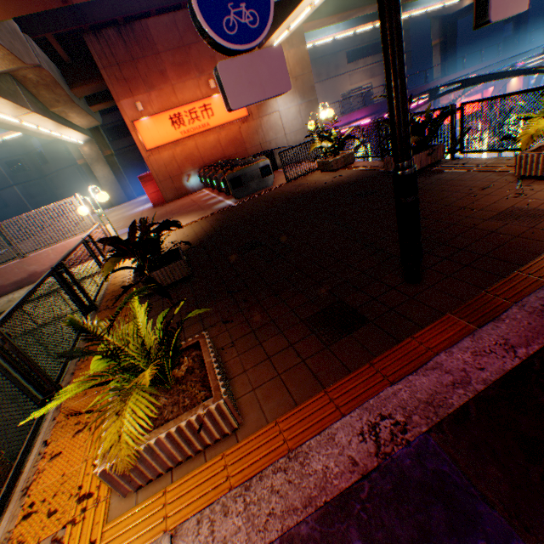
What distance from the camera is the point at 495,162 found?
19.4 feet

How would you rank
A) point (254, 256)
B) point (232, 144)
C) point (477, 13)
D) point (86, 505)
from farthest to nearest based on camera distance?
point (232, 144), point (254, 256), point (477, 13), point (86, 505)

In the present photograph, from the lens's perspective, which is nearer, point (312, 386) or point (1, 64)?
point (312, 386)

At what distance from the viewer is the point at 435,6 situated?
29.7 metres

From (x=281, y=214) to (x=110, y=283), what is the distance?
486 cm

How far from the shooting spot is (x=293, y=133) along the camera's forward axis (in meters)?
19.0

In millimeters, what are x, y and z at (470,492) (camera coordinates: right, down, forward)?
(1191, 1323, 1632)

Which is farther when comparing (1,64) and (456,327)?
(1,64)

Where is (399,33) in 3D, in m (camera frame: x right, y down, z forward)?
(1.05, -1.96, 2.23)

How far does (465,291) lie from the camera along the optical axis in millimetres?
2984

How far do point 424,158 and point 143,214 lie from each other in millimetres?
15263

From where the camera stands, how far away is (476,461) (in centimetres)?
173

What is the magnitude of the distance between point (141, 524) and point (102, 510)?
42 centimetres

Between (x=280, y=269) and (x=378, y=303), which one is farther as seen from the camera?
(x=280, y=269)

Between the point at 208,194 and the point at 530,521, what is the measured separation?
15865 millimetres

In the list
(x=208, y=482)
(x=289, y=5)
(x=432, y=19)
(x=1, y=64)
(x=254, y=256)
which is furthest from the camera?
(x=432, y=19)

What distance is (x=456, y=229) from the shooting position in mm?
4109

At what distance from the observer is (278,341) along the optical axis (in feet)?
10.6

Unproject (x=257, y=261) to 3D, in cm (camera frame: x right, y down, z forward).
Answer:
(-28, -21, 538)

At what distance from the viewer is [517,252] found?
3.27 meters

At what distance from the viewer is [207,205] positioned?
491 inches

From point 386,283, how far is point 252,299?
76.4 inches

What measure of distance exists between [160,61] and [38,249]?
40.6 feet
